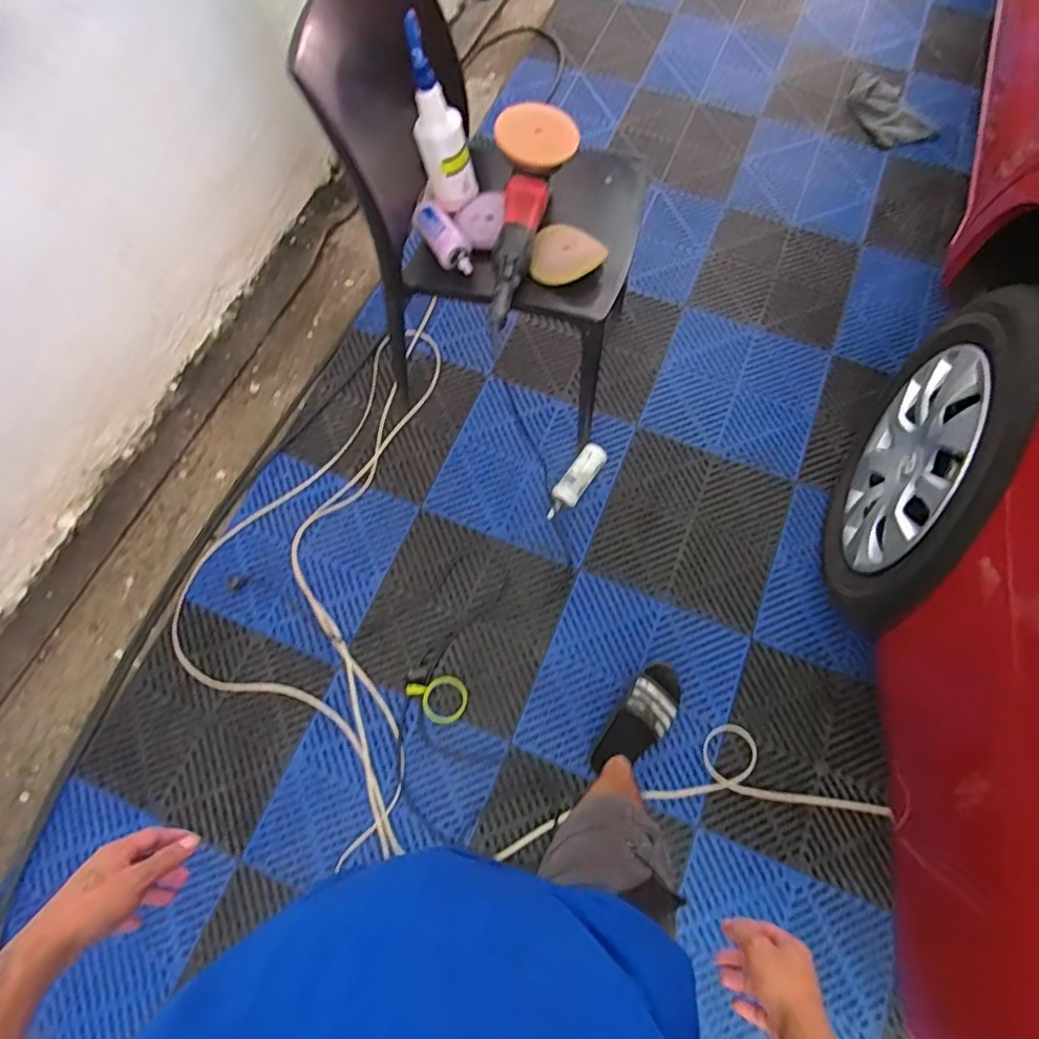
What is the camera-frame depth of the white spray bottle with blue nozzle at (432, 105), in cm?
109.4
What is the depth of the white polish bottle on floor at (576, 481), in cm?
142.4
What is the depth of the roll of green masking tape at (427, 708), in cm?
128.5
